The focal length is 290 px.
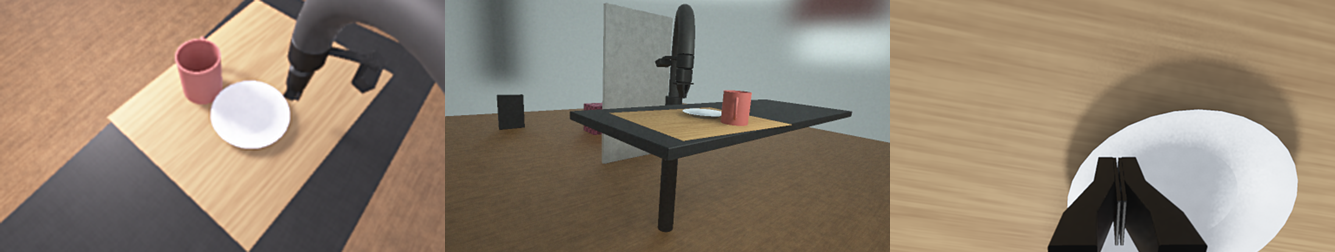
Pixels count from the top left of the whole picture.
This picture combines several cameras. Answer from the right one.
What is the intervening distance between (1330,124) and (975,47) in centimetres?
23.1

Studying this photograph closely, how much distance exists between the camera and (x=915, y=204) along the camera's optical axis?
220 mm

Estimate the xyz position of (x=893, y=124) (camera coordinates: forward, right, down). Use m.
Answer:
(0.186, -0.143, -0.001)

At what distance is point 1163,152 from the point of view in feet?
0.660

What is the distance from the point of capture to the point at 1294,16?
0.165 meters

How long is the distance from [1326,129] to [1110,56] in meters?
0.155

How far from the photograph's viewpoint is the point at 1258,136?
185 mm

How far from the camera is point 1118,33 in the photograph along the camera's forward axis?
16.4 centimetres

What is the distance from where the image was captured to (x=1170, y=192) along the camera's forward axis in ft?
0.720

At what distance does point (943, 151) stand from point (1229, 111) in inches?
7.64

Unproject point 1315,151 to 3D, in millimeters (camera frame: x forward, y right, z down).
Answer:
(211, 142, 18)

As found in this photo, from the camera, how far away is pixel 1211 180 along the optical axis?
0.706ft

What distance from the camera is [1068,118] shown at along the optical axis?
0.622 ft

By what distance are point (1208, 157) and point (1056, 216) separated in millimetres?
124
